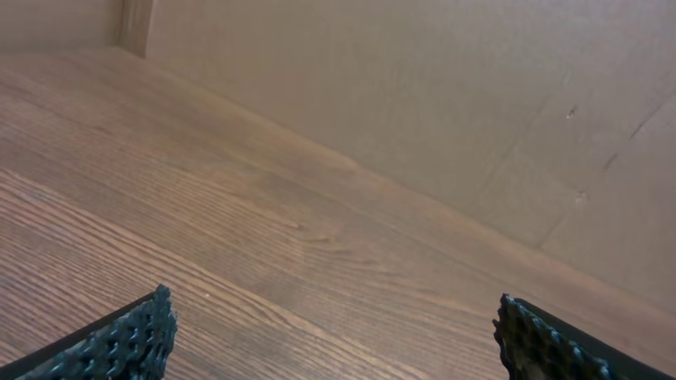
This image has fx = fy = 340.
Measure the straight-line distance from the cardboard wall near column 423, row 96 to the surface at column 592, row 246.
~41.0 cm

Measure the straight-line distance from the surface at column 207, row 269 to the surface at column 282, row 341.
~9.3 cm

Measure the straight-line distance from the surface at column 58, row 189 to the surface at column 18, row 356.
~16.4 cm

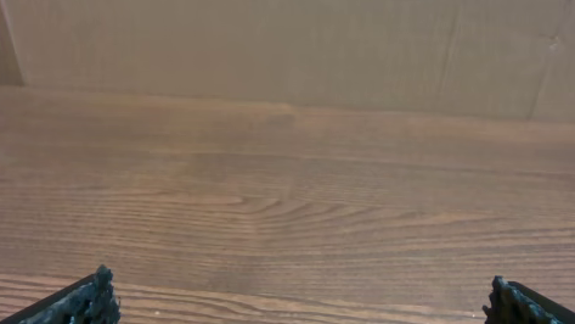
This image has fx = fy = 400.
Measure the straight-line distance from the brown cardboard wall near column 282, row 10 to the surface at column 536, row 188.
~40.0 cm

Measure the straight-line distance from the surface at column 153, row 225 to the surface at column 78, row 106.
~32.2 cm

Measure the straight-line distance from the surface at column 508, row 319 to the surface at column 320, row 31.
~53.2 cm

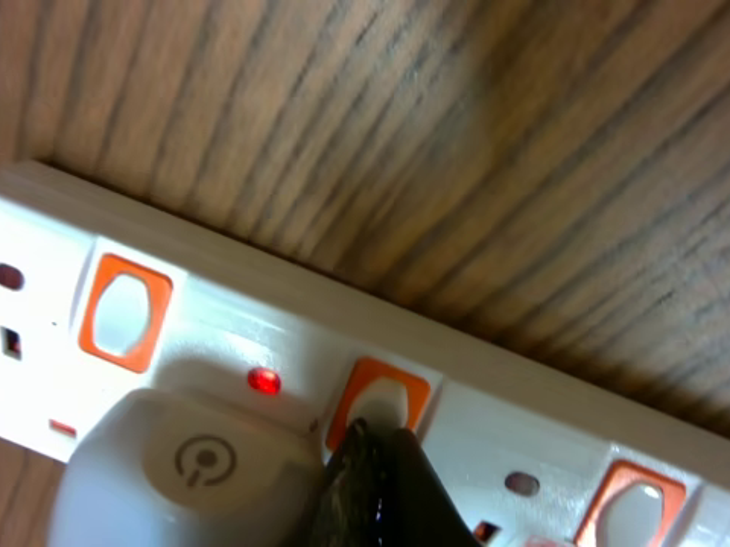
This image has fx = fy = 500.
Measure the straight-line distance from the adapter near column 198, row 471 to the strip near column 516, row 397.
~5.9 cm

Measure the straight-line distance from the surface at column 192, row 265 to the small red light near column 265, row 382.
~2.7 cm

Measure the straight-line distance from the surface at column 496, row 414 to the surface at column 530, row 312.
~2.4 cm

